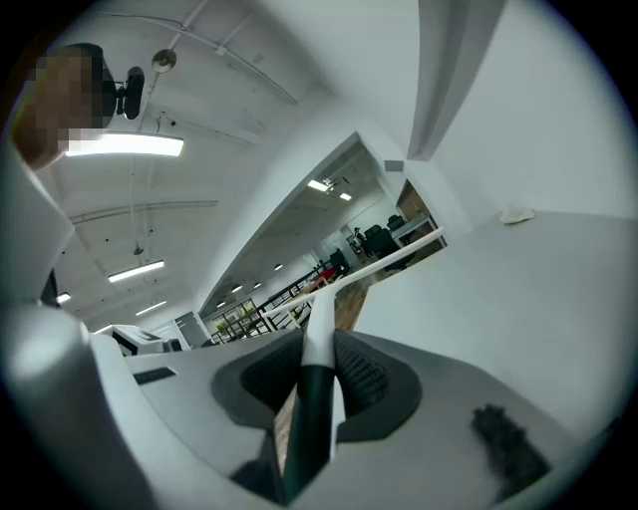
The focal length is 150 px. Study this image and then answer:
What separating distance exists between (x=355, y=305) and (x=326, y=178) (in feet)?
10.355

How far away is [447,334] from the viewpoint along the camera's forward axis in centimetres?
29.1

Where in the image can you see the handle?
(319, 329)

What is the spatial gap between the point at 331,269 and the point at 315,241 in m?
1.199

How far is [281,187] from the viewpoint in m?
2.074

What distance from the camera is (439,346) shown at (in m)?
0.279

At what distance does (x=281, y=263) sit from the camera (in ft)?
17.895

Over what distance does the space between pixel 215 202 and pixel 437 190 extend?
3826 mm

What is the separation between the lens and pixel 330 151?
165.4cm

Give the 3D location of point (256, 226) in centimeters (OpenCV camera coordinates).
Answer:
(-111.8, -51.1, 248.2)

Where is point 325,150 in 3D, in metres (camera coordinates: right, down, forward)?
(0.057, -1.324, 1.673)

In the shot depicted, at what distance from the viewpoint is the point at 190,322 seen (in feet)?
14.950

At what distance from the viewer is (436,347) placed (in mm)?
283

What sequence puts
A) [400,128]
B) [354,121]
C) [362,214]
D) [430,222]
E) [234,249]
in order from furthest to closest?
1. [362,214]
2. [234,249]
3. [430,222]
4. [354,121]
5. [400,128]

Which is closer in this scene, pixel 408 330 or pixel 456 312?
pixel 456 312

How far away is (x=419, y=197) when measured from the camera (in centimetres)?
238.0

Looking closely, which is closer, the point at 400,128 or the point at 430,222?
the point at 400,128

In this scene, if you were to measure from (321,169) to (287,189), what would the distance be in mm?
557
